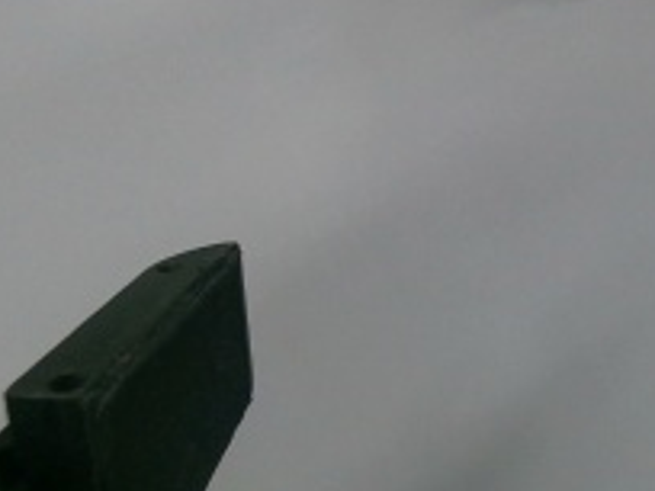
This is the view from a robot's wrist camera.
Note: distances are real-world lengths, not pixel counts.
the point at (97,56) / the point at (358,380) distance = 0.168 m.
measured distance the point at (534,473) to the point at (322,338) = 0.062 m.
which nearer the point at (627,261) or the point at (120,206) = The point at (627,261).
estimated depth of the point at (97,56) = 0.271 m.
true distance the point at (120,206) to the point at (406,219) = 0.086 m.
